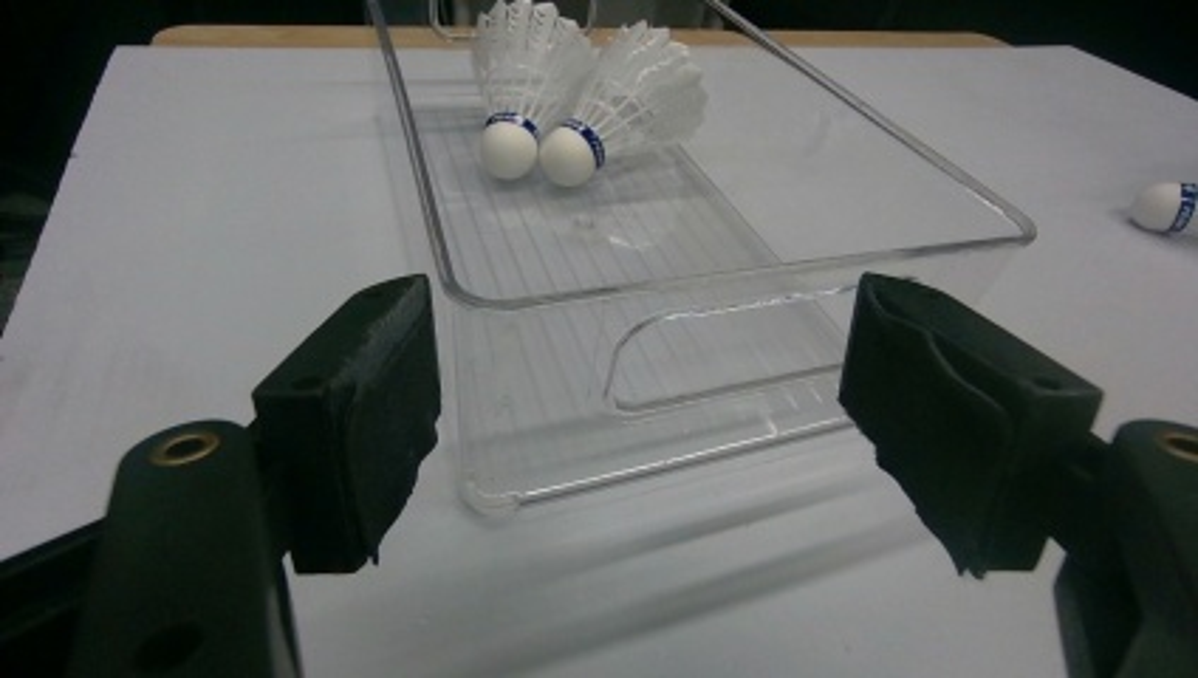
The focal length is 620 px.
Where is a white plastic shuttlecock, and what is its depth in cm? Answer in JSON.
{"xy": [642, 100], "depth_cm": 27.9}
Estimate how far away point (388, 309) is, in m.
0.09
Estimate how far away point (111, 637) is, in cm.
4.7
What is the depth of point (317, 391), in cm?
6.9
